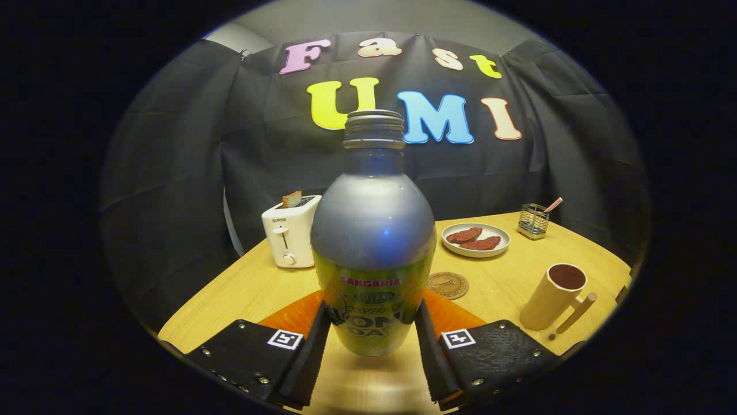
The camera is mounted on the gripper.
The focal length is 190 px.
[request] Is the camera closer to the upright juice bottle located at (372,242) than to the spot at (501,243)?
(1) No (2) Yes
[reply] (2)
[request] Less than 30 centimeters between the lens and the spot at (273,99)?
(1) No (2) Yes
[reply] (1)
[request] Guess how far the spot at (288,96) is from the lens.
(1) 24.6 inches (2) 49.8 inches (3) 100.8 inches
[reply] (1)
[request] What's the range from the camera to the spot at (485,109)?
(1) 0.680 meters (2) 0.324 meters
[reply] (1)
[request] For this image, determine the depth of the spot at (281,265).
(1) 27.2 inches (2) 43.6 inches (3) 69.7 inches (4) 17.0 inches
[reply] (4)
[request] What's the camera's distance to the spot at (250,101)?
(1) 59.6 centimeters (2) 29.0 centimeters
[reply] (1)
